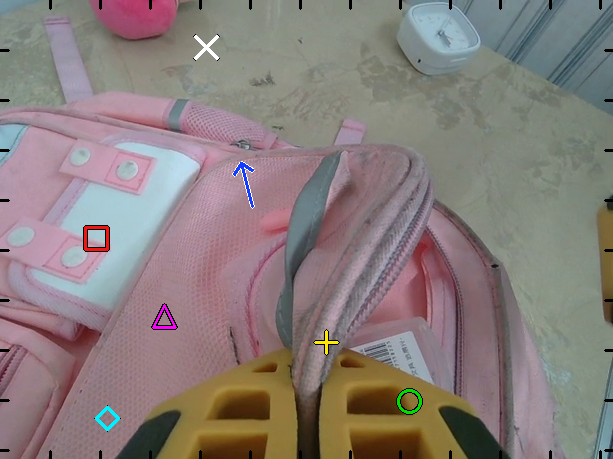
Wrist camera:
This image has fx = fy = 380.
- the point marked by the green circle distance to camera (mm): 65
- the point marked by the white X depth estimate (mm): 450
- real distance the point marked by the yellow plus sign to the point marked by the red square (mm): 187
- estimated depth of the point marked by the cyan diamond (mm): 157
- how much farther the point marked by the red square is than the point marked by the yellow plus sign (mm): 140
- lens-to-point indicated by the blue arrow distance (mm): 235
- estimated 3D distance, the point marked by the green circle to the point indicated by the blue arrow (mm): 193
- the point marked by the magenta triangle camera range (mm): 184
